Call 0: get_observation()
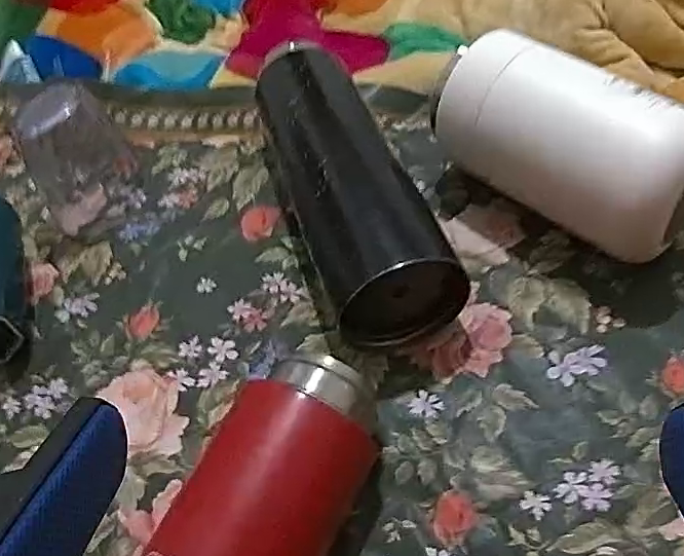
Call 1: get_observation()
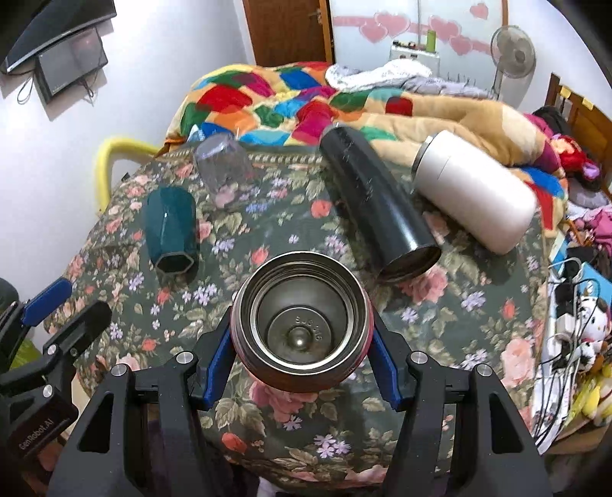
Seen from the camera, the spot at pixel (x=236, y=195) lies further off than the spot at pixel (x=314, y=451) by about 15cm.
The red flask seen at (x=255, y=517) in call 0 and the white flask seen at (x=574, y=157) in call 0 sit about 20cm from each other.
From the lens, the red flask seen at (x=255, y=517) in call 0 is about 20cm away.
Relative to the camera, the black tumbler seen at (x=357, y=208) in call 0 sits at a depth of 27cm.
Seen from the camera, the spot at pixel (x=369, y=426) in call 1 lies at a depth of 14cm.
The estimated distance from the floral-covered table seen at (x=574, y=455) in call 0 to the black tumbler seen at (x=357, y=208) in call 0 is 14cm.
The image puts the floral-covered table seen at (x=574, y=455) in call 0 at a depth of 25cm.
